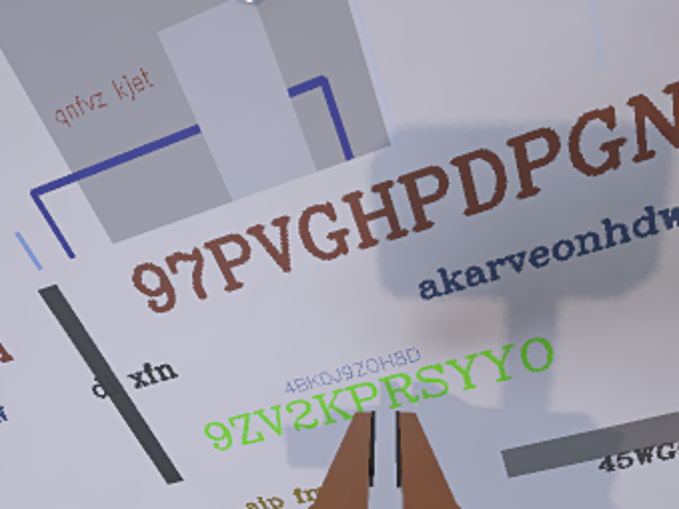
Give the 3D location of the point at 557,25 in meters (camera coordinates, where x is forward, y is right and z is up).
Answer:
(0.123, 0.053, 0.053)

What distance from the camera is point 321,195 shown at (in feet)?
0.463

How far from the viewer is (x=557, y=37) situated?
12.3 cm

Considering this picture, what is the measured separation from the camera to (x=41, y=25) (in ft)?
0.455

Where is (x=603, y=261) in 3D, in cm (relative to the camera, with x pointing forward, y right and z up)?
(13.6, 7.7, -0.3)

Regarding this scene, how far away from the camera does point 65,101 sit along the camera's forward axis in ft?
0.470

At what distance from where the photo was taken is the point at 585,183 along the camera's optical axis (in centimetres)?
13.1

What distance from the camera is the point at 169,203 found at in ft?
0.484

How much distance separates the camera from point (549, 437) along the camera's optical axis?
154 mm

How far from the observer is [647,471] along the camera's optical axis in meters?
0.153

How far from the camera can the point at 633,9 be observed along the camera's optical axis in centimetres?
12.0

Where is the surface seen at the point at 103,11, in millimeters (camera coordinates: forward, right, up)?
(136, -57, 57)
